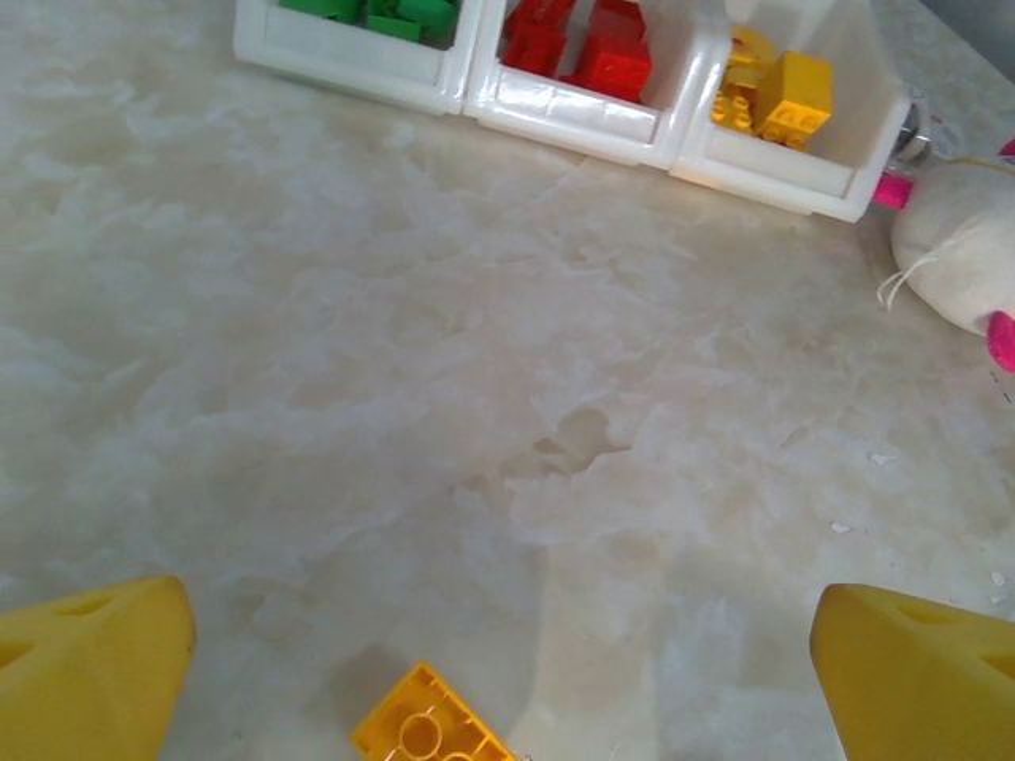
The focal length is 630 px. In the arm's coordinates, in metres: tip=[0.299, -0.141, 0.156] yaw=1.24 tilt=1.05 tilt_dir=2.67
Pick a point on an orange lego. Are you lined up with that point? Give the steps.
Orange lego: pixel (421, 722)
Spot straight below the gripper: (405, 703)
Gap right in the picture ≈ 0.006 m
Gap up in the picture ≈ -0.005 m
Picture right, in the arm's axes = (cos(yaw), sin(yaw)) = (cos(1.24), sin(1.24)) = (0.325, 0.946)
Picture up, in the arm's axes = (-sin(yaw), cos(yaw)) = (-0.946, 0.325)
Move = gap right * picture right + gap up * picture up = 0.006 * (0.325, 0.946) + (-0.005) * (-0.946, 0.325) = (0.007, 0.004) m
New position = tip + move = (0.299, -0.141) + (0.007, 0.004) = (0.306, -0.137) m
Distance to move = sqrt(0.007^2 + 0.004^2) = 0.008 m
Lined up (within 0.02 m)? 0.008 < 0.02, so yes
